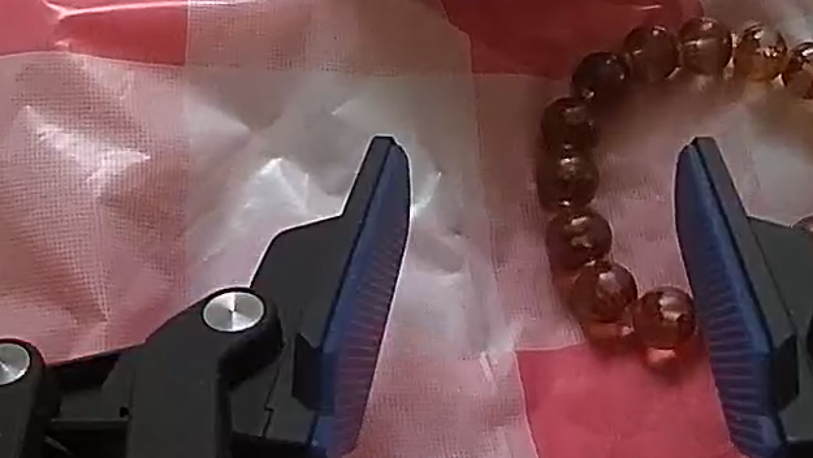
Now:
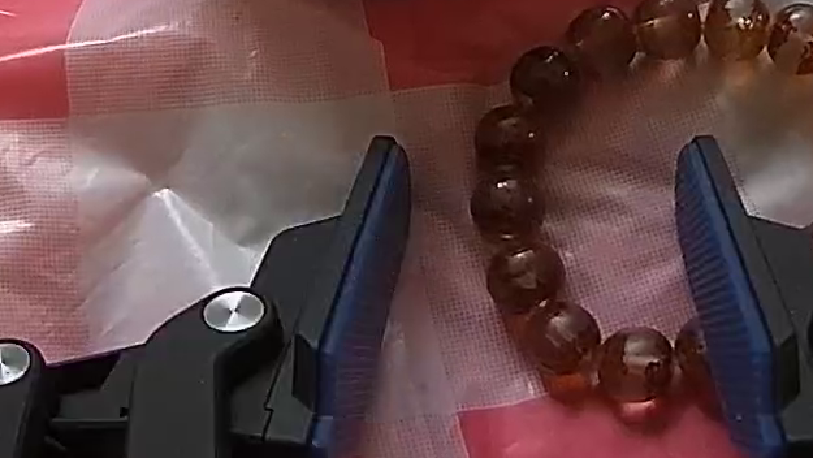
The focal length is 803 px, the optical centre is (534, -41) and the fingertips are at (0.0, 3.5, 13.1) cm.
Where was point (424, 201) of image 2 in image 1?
[494, 174]
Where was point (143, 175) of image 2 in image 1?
[245, 125]
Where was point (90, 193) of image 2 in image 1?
[198, 135]
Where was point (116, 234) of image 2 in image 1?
[218, 176]
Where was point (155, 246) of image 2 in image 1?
[254, 190]
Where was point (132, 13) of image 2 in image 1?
out of view
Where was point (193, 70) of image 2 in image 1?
[302, 37]
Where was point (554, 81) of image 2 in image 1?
[613, 80]
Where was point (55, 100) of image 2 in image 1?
[172, 48]
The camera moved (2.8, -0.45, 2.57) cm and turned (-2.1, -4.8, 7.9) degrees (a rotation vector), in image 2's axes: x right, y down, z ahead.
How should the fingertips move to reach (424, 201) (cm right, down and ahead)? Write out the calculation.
Same point in image 1: (494, 174)
Lens distortion: small
Without the rotation = (494, 174) rotated by (2.1, 4.8, -7.9) degrees = (589, 142)
Parallax in x = 589 − 424 = 165 px
Pixels from centre = 589 − 534 = 55 px
Depth = (focal length × move right − pixels from centre × move ahead) ÷ parallax = (803 × 2.8 − 55 × 2.57) ÷ 165 = (2248.4 − 141.35) ÷ 165 = 2107.05 ÷ 165 = 12.8 cm
Right of the camera = (x − centre x) × depth ÷ focal length = (424 − 534) × 12.8 ÷ 803 = -1.8 cm
Down from the camera = (y − centre y) × depth ÷ focal length = (201 − (-41)) × 12.8 ÷ 803 = 3.9 cm
From the fingertips = (right, down, depth) − fingertips = (-1.8, 3.9, 12.8) − (0.0, 3.5, 13.1) = (-1.8, 0.4, -0.3) cm
Is that point where the fingertips would close? yes
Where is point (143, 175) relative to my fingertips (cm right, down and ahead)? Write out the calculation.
Same point in image 1: (245, 125)
Lens distortion: too large to triangulate
Estimated depth ≈ 11.9 cm
Right of the camera ≈ -6.5 cm
Down from the camera ≈ 3.6 cm
From the fingertips = (right, down, depth) − fingertips = (-6.5, 3.6, 11.9) − (0.0, 3.5, 13.1) = (-6.5, 0.1, -1.2) cm
Is that point where the fingertips would close? no
